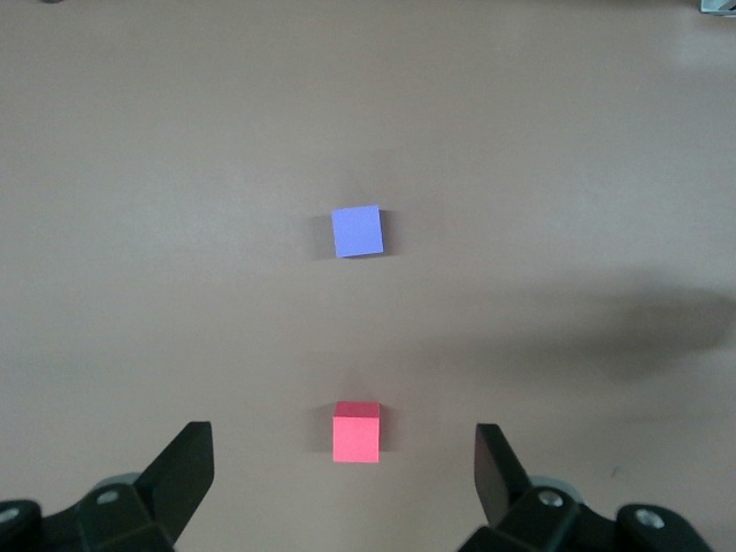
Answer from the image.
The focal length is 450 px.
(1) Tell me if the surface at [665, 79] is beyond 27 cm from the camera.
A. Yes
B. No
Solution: A. Yes
